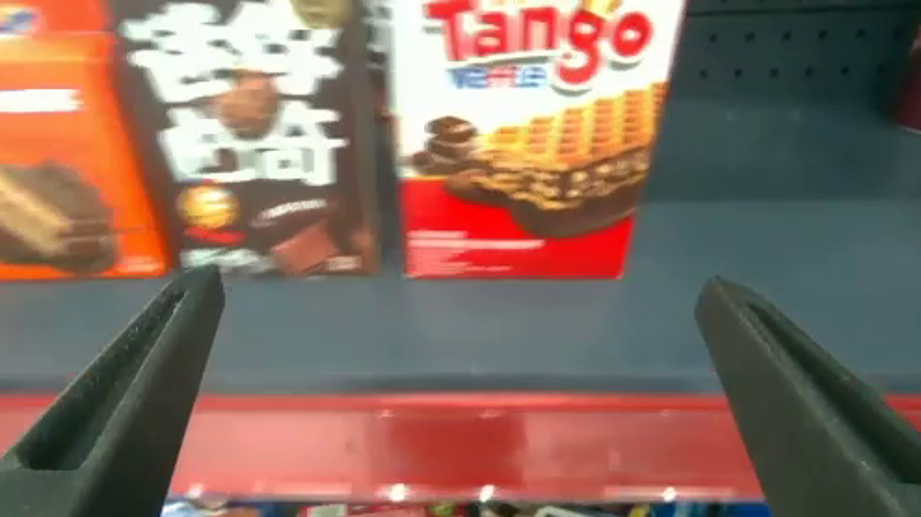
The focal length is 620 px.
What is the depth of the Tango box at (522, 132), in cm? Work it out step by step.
Physical span ≈ 9.8 cm
Edges: (397, 132), (657, 132)
Span in pixels = 657 - 397 = 260 px
Distance = focal length * physical span / span in pixels = 620 * 9.8 / 260 = 23.4 cm
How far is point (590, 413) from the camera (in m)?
0.222
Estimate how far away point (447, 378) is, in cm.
23.0
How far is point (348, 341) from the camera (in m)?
0.248
